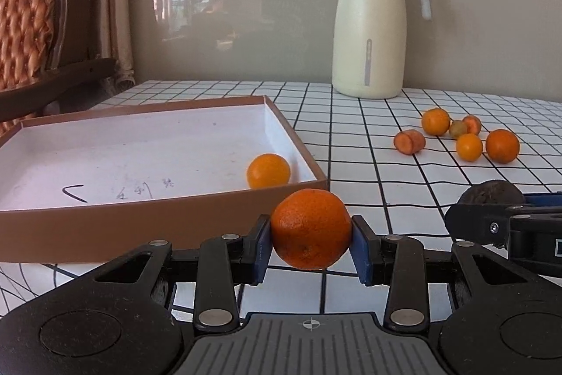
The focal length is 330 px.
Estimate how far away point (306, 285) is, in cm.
17.8
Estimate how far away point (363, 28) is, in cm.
51.0
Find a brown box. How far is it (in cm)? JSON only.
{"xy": [89, 186], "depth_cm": 25.4}
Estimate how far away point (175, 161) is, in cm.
31.1
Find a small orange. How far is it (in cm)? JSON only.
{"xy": [434, 121], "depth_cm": 39.4}
